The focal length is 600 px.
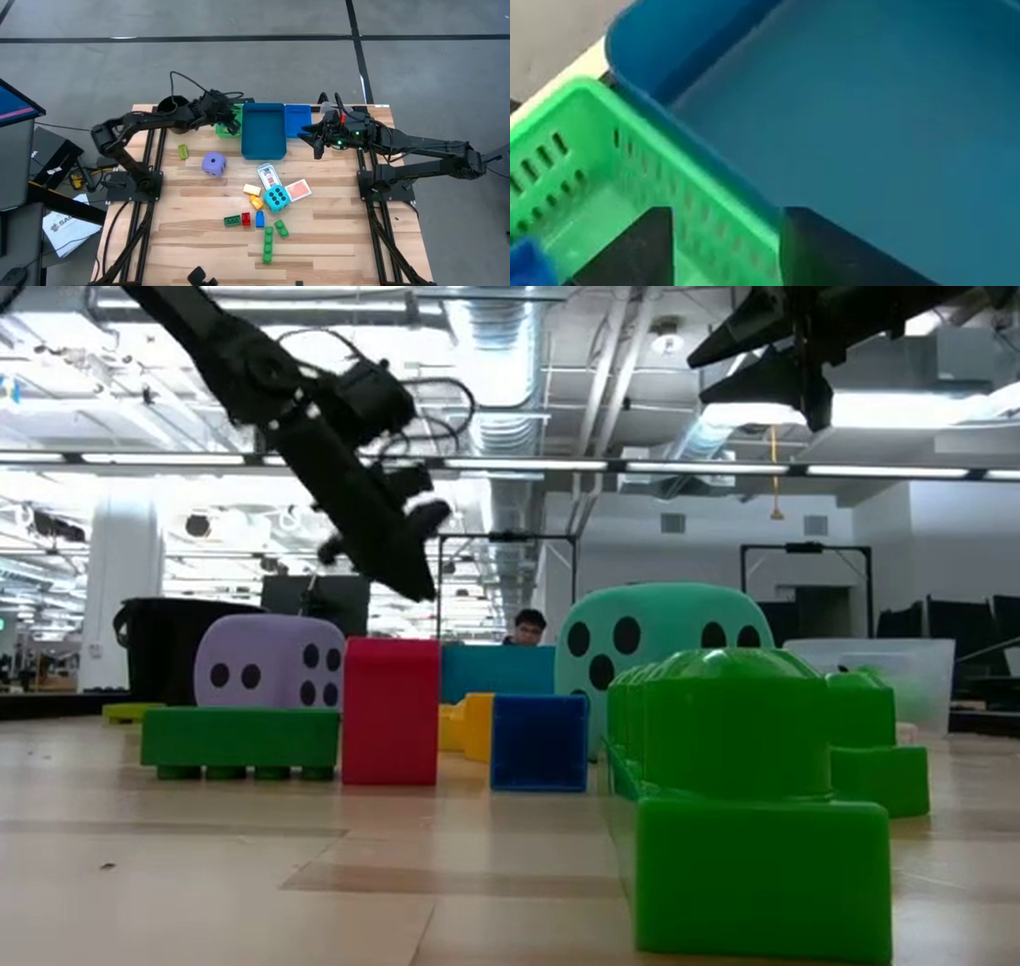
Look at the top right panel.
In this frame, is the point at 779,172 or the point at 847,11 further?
the point at 847,11

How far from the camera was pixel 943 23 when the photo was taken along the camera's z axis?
0.29 meters

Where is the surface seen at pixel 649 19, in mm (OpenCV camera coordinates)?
(-41, -43, 205)

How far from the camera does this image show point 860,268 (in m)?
0.08

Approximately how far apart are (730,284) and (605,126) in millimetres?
71

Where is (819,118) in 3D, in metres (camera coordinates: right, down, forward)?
(0.022, -0.010, 0.261)

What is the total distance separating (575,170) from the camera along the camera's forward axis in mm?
218

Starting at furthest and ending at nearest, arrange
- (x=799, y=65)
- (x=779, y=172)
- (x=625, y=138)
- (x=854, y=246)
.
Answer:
(x=799, y=65) → (x=779, y=172) → (x=625, y=138) → (x=854, y=246)

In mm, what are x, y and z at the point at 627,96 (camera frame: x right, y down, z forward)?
(-45, -15, 192)

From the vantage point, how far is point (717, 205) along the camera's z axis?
0.18 metres

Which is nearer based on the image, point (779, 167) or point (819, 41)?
point (779, 167)

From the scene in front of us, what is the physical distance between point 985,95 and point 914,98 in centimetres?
3.1

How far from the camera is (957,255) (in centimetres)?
24.0

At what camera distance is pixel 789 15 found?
28.3cm

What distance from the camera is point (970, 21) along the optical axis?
0.958ft

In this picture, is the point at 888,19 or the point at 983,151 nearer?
the point at 983,151

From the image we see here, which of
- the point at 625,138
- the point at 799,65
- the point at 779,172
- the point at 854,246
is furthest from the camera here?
the point at 799,65

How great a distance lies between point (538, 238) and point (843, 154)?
0.13m

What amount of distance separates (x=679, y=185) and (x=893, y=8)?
15.4cm

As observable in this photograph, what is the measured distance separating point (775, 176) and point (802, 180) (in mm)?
11

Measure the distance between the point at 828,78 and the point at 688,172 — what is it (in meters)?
0.11

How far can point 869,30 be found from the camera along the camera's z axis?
0.932 feet

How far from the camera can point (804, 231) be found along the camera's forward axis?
0.313 ft
